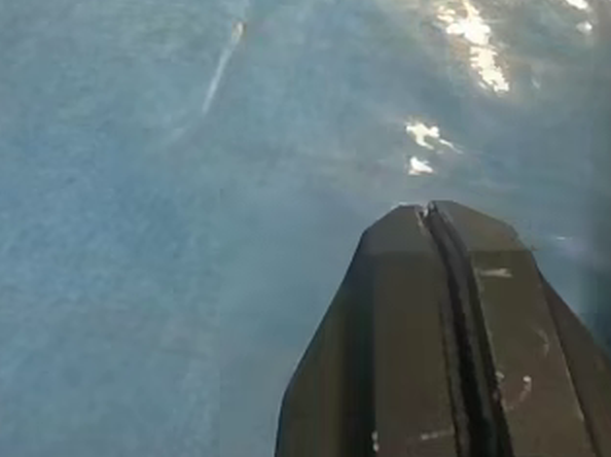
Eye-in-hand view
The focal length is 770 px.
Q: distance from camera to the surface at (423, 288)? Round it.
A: 8 cm
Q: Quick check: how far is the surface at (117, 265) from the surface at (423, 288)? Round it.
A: 6 cm
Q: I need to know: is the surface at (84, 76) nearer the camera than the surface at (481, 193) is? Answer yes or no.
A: no
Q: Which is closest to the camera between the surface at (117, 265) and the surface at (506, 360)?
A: the surface at (506, 360)
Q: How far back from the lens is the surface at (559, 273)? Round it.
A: 12 cm
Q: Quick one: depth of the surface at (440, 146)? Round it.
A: 14 cm
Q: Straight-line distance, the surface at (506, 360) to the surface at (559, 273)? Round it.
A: 6 cm
